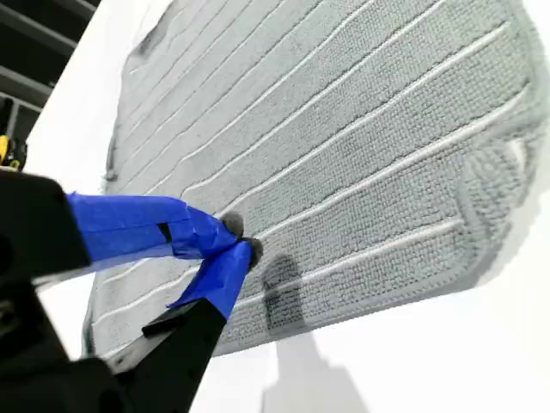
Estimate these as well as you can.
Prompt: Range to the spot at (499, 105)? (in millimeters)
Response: 114 millimeters

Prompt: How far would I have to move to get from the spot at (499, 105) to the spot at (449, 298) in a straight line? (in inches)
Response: 2.3 inches

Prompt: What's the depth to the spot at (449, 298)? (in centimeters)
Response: 11.0 centimeters

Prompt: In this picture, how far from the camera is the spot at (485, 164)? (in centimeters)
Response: 11.1 centimeters

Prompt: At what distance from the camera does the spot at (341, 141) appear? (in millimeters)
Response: 153 millimeters

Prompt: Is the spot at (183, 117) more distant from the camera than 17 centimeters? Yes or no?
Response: Yes

